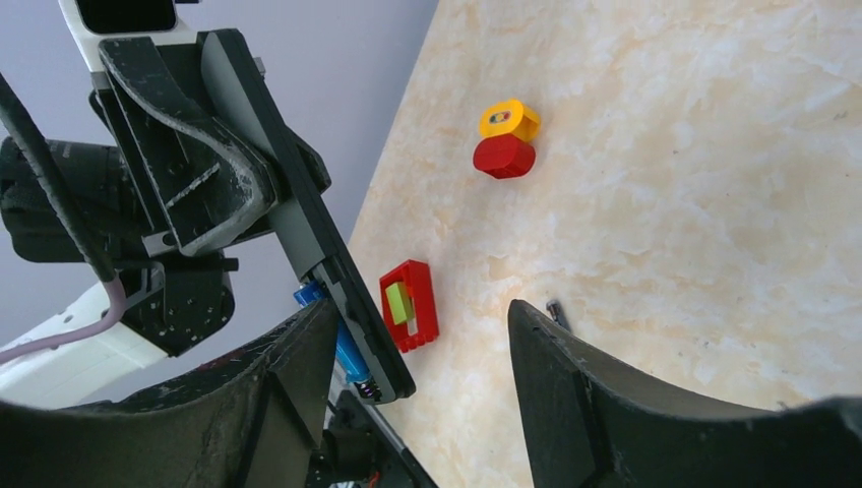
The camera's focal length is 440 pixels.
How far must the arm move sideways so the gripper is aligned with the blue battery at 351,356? left 2.5 cm
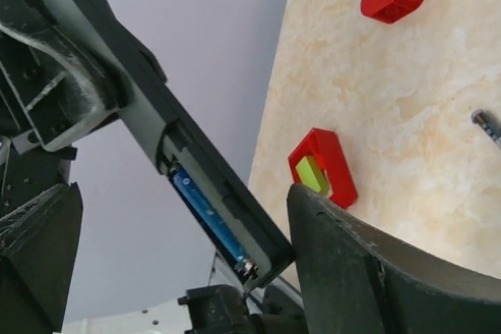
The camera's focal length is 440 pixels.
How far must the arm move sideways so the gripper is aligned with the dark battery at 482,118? right 23.6 cm
